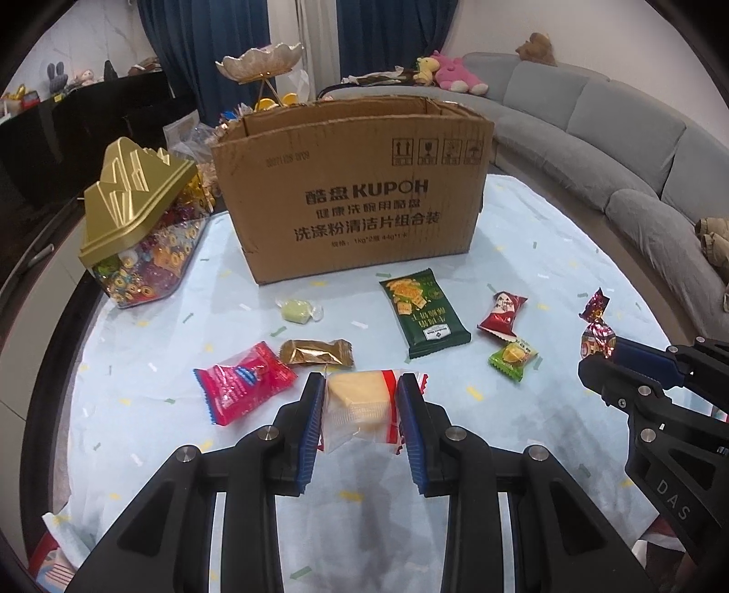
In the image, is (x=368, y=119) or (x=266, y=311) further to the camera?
(x=266, y=311)

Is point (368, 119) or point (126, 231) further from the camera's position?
point (126, 231)

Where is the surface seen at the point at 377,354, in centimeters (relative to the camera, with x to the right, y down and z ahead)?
(1.2, 3.4, 21.4)

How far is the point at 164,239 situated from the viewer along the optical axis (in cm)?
25.8

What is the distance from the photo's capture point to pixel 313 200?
21.1 cm

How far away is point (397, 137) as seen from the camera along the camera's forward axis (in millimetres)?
179

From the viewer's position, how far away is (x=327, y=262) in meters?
0.265

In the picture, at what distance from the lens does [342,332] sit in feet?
0.754

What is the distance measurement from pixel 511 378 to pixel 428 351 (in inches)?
2.76

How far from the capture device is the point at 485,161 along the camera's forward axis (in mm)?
203

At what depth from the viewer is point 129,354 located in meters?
0.219

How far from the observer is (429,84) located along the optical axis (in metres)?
1.725

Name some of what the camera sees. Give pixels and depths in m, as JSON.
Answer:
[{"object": "pale pastry packet", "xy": [359, 406], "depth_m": 0.115}, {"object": "green cracker pack", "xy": [421, 315], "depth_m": 0.223}]

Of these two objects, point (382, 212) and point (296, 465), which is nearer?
point (296, 465)

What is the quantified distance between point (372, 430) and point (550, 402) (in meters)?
0.154

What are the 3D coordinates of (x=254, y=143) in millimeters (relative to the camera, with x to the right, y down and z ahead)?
(-76, -118, 163)

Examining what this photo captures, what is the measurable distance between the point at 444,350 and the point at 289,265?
0.159m

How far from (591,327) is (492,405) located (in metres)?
0.093
